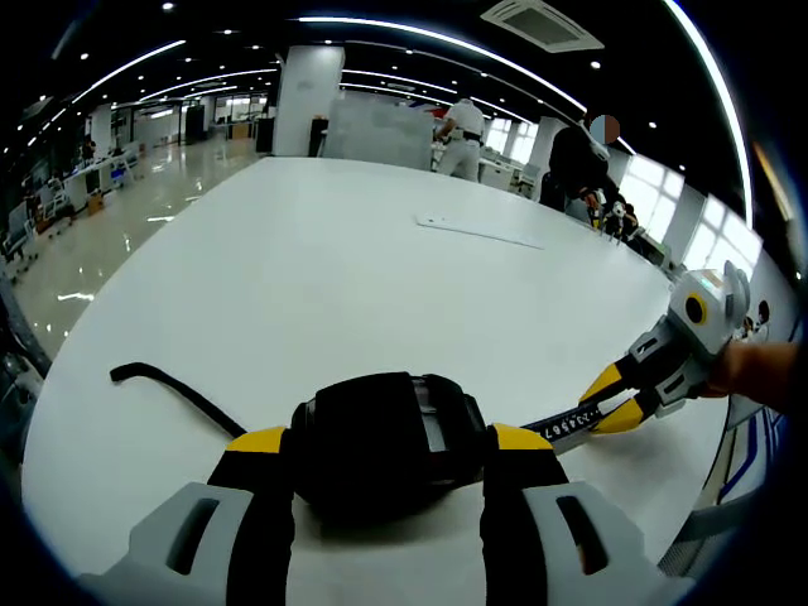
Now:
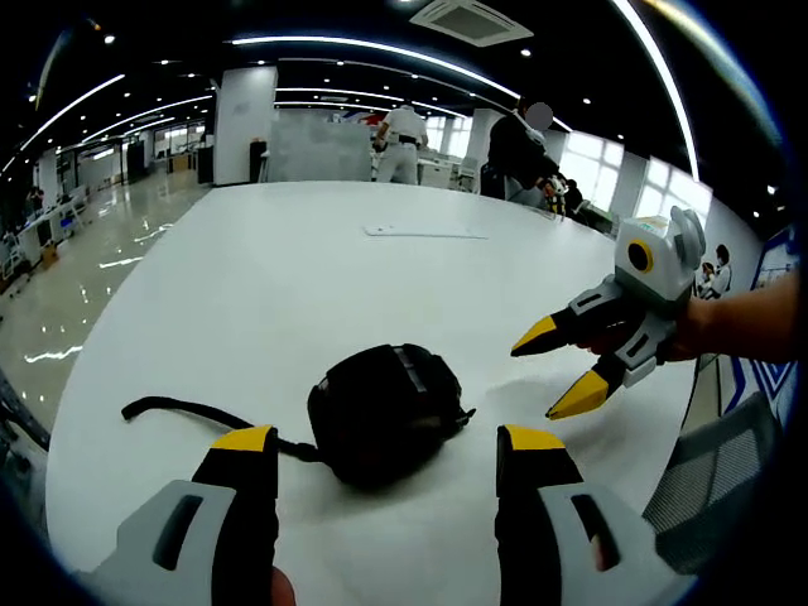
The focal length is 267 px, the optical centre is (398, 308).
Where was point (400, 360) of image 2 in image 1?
[418, 400]
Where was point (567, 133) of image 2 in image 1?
[630, 155]
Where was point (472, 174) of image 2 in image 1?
[532, 182]
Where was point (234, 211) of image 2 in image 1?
[281, 181]
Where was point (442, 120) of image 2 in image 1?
[508, 123]
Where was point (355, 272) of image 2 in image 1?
[396, 263]
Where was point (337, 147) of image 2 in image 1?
[398, 132]
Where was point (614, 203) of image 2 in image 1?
[668, 236]
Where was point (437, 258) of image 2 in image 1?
[488, 262]
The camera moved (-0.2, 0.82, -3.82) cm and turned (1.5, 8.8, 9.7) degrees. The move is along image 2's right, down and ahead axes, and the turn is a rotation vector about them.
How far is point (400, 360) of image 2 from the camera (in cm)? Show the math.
In image 1: (418, 400)
Lens distortion: small
Without the rotation = (418, 400) rotated by (-1.5, -8.8, -9.7) degrees = (393, 406)
Parallax in y = 406 - 360 = 46 px
Pixels from centre = 406 - 308 = 98 px
Depth = (focal length · move down - pixels from centre · move ahead) / parallax = (267 · 0.82 - 98 · (-3.82)) / 46 = (218.94 - (-374.36)) / 46 = 593.3 / 46 = 12.9 cm
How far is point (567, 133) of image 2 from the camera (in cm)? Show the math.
In image 1: (630, 155)
Lens distortion: too large to triangulate
Depth by eye ≈ 422.5 cm
